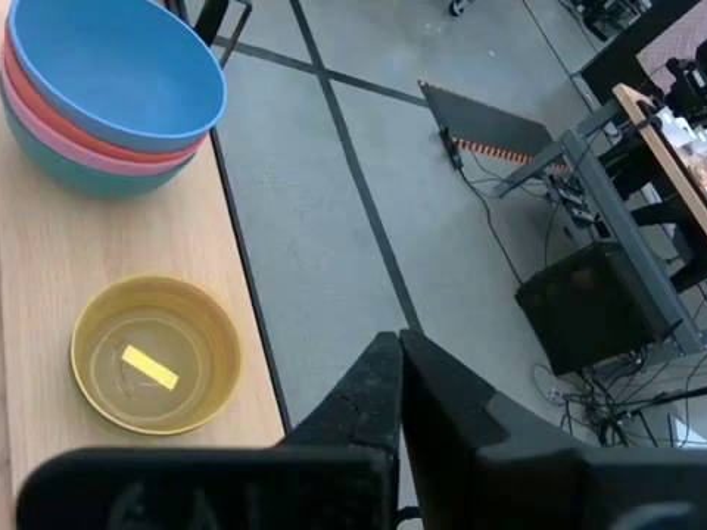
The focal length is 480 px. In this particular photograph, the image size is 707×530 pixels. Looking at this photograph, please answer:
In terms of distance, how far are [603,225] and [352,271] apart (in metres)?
1.459

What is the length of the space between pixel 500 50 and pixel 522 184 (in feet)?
5.102

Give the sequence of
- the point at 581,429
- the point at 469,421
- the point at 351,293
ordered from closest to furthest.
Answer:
the point at 469,421, the point at 351,293, the point at 581,429

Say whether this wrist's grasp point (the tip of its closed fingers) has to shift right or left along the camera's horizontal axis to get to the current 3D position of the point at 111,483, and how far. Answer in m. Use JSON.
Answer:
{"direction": "left", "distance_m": 0.027}

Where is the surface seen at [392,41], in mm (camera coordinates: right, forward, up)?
(232, 2840, 1331)

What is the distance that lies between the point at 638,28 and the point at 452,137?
8.821ft

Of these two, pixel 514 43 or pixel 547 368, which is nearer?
pixel 547 368

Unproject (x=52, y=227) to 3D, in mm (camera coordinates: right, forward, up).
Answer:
(-245, 382, 31)

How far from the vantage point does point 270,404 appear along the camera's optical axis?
418 mm

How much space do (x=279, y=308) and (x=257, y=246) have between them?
23.5 centimetres

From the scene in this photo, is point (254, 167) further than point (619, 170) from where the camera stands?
No

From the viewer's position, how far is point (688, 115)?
2.226 metres

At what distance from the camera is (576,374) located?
231.7 centimetres

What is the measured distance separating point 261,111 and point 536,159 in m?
1.453

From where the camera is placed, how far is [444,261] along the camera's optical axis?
2169 mm

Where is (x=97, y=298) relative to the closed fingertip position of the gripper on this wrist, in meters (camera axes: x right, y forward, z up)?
(-0.191, 0.226, -0.005)

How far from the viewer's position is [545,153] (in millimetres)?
2467

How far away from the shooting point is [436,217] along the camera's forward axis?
2.283 metres

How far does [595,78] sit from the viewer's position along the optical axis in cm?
437.0

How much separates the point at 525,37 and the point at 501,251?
2.809 m

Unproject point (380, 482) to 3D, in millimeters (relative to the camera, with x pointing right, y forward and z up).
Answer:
(2, 35, -16)

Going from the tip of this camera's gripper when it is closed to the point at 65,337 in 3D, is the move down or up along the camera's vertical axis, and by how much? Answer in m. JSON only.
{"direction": "down", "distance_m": 0.036}

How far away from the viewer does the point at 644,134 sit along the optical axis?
2058 millimetres

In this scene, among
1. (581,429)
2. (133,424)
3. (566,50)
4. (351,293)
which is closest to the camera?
(133,424)

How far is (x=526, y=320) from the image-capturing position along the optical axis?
7.567ft

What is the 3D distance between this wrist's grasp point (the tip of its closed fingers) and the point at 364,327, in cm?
164.7
